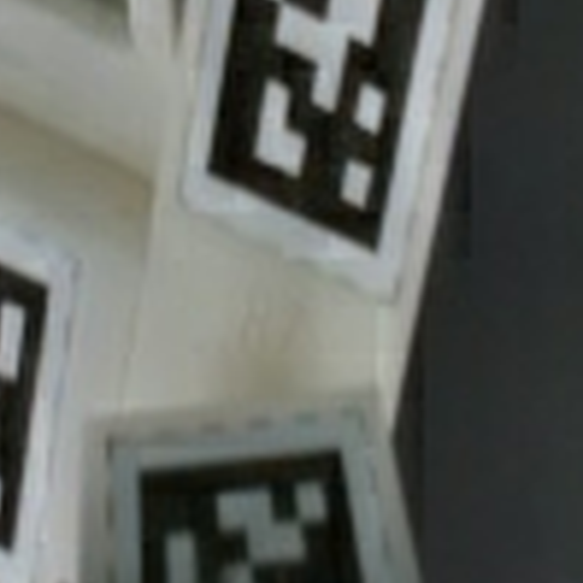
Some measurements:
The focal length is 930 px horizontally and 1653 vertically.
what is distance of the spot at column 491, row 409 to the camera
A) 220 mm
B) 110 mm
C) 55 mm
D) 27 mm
A
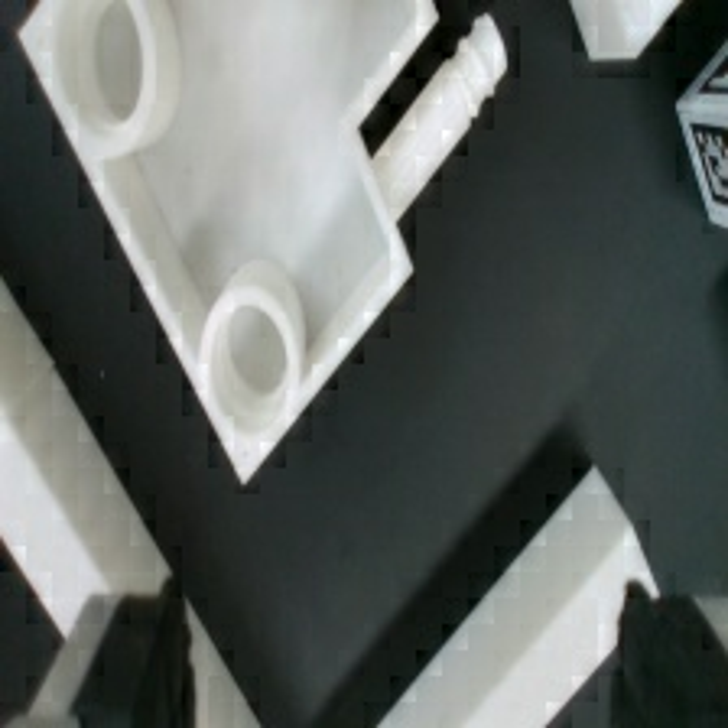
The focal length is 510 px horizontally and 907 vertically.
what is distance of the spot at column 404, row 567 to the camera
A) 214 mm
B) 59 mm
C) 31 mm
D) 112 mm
A
